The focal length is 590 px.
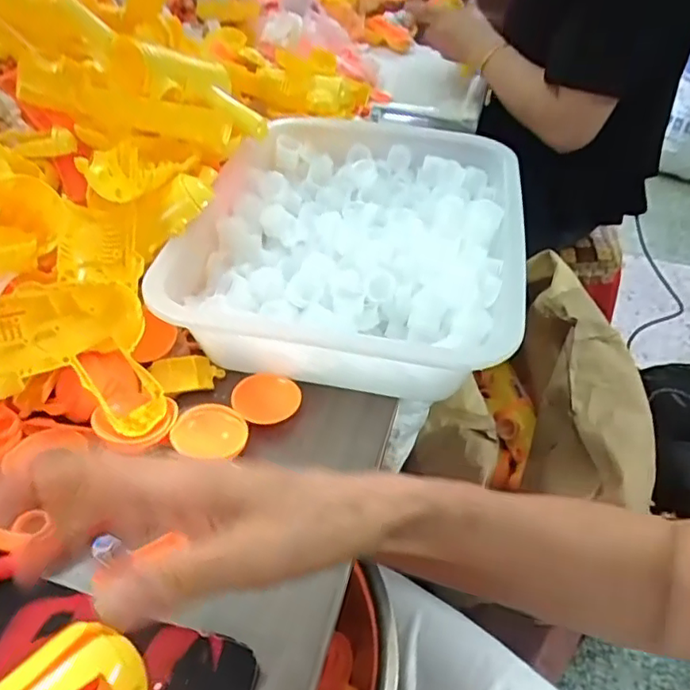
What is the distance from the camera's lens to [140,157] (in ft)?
1.858

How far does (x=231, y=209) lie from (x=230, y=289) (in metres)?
0.118

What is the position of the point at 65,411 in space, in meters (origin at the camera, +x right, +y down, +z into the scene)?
(-0.221, 0.052, 0.470)

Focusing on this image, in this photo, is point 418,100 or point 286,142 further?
point 418,100

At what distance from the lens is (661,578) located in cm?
30.5

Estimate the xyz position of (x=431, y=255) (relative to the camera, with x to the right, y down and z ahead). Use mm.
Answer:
(80, -82, 545)

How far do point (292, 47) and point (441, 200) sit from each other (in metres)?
0.449

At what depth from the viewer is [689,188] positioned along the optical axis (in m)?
1.965

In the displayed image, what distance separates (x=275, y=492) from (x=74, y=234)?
36.8 cm

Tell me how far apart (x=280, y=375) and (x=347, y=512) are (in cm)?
26.7

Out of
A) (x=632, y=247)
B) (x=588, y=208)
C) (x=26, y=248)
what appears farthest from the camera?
(x=632, y=247)

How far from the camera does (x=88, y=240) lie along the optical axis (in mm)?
514

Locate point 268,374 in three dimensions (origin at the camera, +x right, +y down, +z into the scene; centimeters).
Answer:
(-6.4, 2.5, 49.9)

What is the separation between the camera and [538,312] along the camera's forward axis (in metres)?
0.852

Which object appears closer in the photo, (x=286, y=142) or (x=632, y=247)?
(x=286, y=142)

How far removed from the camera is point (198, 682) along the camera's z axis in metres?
0.336

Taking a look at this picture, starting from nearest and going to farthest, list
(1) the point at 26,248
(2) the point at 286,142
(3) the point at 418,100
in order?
(1) the point at 26,248, (2) the point at 286,142, (3) the point at 418,100

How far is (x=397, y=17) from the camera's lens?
3.838 feet

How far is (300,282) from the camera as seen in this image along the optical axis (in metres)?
0.524

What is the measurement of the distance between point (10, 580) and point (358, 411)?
267 mm

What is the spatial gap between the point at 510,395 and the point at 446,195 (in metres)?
0.440

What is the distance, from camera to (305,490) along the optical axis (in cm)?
25.1

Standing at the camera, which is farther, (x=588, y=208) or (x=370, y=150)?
(x=588, y=208)
